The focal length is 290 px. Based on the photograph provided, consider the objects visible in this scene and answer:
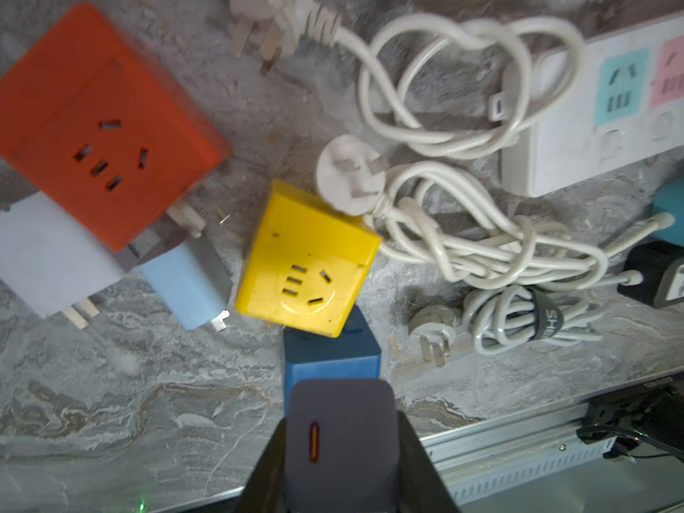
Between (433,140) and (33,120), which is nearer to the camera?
(33,120)

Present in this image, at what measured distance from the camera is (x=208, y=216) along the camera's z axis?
17.9 centimetres

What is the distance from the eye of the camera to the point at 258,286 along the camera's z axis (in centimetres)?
13.9

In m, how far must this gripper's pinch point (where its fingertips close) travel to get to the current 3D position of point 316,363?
0.071

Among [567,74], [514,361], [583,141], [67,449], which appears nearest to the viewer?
[567,74]

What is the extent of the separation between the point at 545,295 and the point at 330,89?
0.748 feet

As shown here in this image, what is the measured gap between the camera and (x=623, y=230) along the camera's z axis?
26.3cm

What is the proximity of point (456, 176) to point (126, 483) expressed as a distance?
34.3 centimetres

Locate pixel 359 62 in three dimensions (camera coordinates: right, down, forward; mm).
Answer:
(10, -106, 170)

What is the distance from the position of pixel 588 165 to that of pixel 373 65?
157mm

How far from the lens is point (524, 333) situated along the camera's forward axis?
22.9 centimetres

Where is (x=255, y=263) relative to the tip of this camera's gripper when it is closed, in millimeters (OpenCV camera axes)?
(-41, -49, 41)

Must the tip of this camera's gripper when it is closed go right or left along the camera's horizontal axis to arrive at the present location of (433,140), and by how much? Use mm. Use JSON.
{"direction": "right", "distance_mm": 55}

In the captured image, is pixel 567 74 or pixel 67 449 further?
pixel 67 449

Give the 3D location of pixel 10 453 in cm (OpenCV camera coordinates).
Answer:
(-23.9, 13.3, 20.3)

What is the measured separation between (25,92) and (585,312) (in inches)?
13.85

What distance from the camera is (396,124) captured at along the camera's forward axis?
0.185m

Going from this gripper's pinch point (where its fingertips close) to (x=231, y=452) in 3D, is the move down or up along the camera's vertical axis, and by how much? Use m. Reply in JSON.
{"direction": "down", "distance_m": 0.109}

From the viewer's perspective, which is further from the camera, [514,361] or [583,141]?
[514,361]

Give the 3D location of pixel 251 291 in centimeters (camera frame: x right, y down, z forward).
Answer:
(-4.4, 1.6, 14.0)

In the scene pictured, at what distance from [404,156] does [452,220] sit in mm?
61

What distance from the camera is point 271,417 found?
9.66 inches

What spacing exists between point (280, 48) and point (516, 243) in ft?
0.646

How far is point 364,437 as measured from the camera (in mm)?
69

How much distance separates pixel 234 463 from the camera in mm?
255

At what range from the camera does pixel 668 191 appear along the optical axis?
9.75 inches

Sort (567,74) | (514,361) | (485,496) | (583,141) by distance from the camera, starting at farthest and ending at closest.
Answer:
(485,496) → (514,361) → (583,141) → (567,74)
